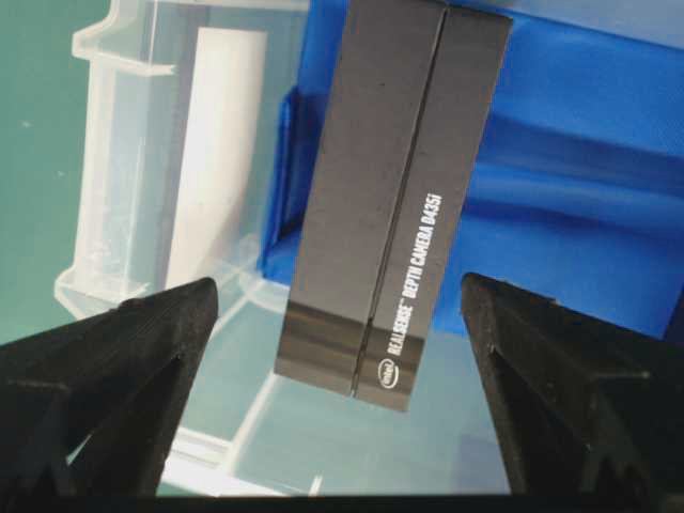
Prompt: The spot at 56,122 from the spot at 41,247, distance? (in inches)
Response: 2.9 in

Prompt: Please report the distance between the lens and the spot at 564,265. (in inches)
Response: 12.6 in

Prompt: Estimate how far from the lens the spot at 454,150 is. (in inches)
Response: 9.0 in

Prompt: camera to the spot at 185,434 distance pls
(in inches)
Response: 9.5 in

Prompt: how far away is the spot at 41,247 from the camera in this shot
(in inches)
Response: 15.9 in

